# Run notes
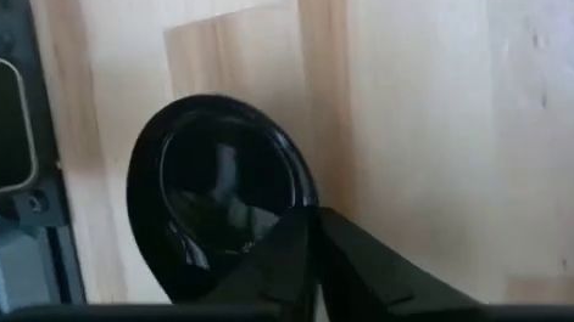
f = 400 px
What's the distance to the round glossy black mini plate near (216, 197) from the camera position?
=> 113 mm
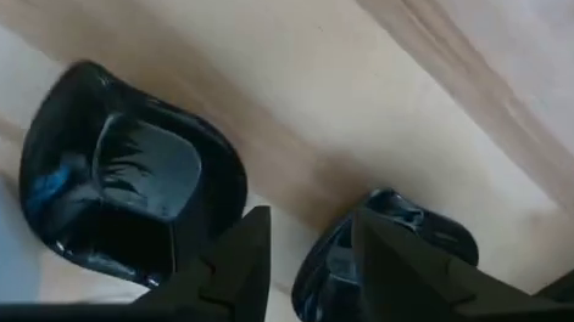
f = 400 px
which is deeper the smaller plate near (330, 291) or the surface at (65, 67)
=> the smaller plate near (330, 291)
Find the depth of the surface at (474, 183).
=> 190 mm
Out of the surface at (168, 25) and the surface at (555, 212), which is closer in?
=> the surface at (168, 25)
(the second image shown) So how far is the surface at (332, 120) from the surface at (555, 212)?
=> 126 mm
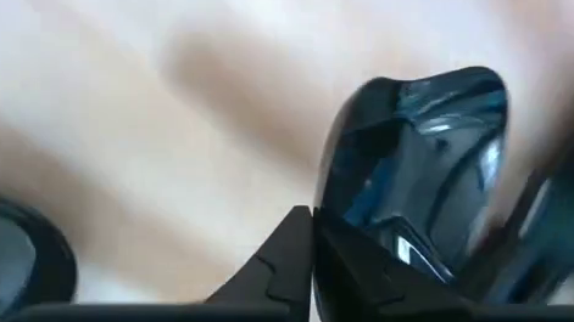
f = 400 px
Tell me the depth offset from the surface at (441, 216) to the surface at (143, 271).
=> 62 mm
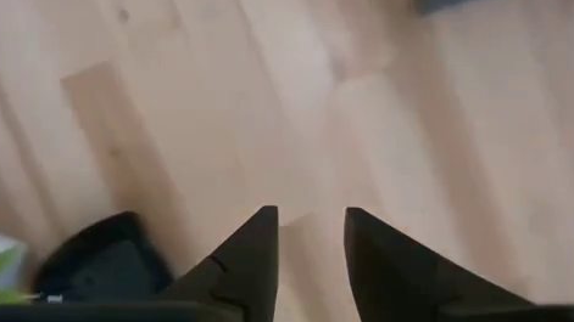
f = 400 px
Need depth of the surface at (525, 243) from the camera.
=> 313 mm
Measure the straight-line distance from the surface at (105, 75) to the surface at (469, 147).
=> 270 mm
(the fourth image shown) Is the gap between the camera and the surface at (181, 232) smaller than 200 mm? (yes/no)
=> no
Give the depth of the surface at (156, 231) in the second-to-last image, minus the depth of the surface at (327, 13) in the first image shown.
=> 89 mm
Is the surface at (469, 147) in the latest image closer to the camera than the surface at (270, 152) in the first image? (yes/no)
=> no
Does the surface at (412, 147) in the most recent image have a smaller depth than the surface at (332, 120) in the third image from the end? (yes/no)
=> no
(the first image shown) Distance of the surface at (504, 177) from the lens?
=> 86 mm
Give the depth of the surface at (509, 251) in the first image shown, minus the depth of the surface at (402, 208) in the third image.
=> -30 mm
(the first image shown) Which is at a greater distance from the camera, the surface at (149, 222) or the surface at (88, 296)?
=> the surface at (88, 296)
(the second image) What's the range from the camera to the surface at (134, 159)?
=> 142 mm
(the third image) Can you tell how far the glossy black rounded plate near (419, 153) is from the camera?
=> 117 mm
